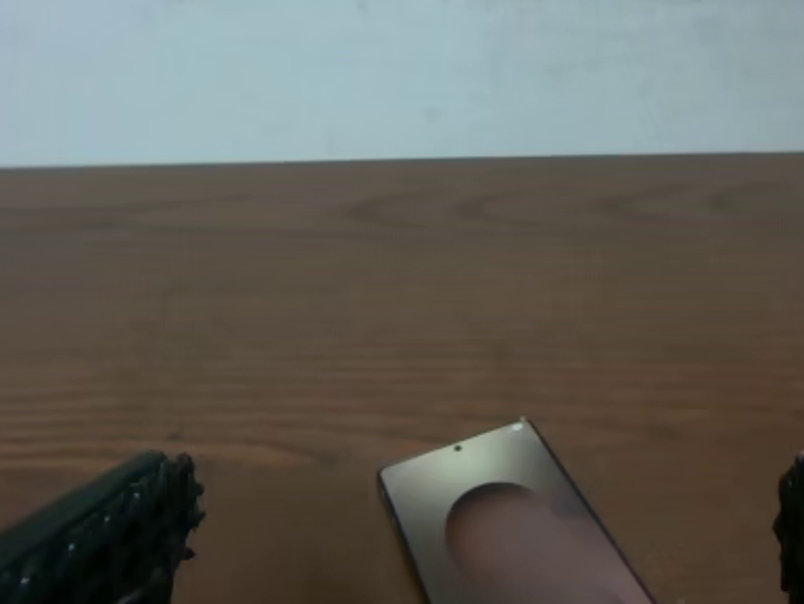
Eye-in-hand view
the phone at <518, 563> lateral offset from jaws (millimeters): right by 11
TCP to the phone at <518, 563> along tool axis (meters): 0.110
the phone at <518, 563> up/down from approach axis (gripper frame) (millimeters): down by 150
